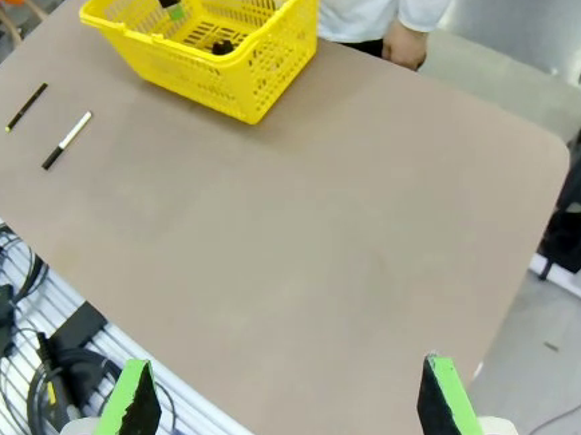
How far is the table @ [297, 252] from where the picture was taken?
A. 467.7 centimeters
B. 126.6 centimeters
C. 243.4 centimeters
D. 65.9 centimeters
D.

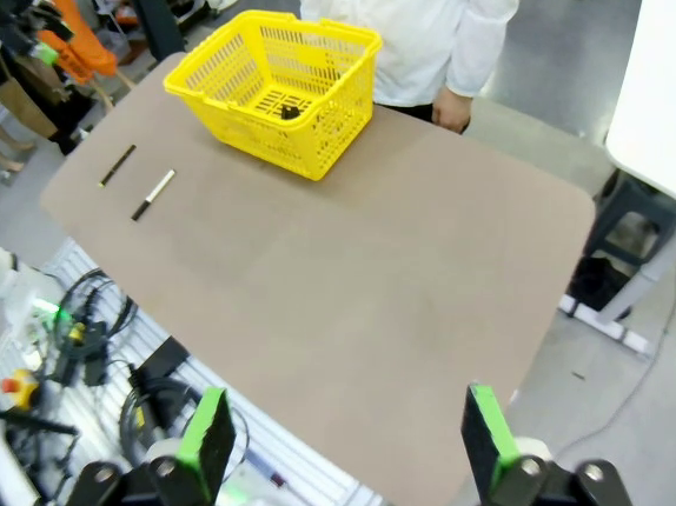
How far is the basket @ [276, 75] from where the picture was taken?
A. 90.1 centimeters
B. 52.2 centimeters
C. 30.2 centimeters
A.

